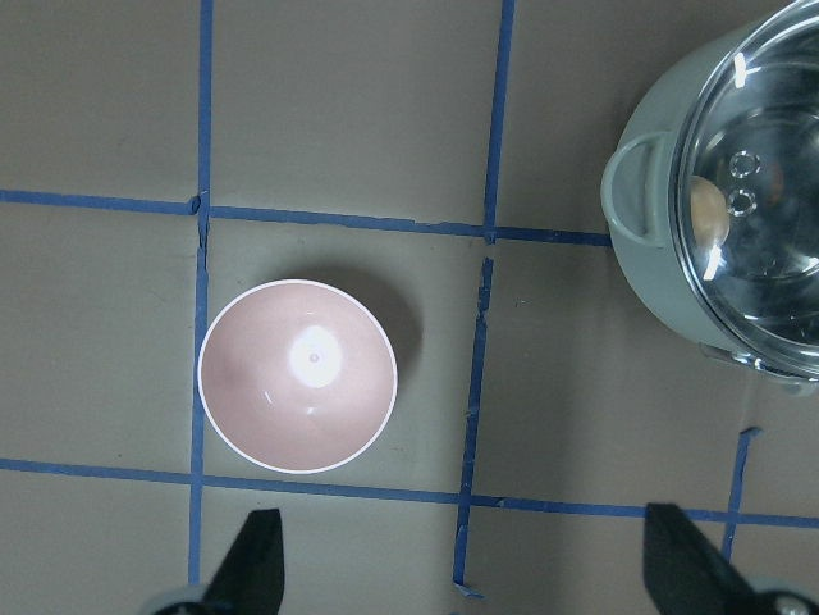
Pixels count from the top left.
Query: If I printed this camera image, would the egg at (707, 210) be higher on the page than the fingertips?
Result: yes
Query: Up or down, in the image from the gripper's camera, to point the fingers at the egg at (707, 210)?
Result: up
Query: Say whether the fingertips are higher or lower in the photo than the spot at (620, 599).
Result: higher
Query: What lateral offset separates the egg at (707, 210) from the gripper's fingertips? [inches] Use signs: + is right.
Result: 7.5
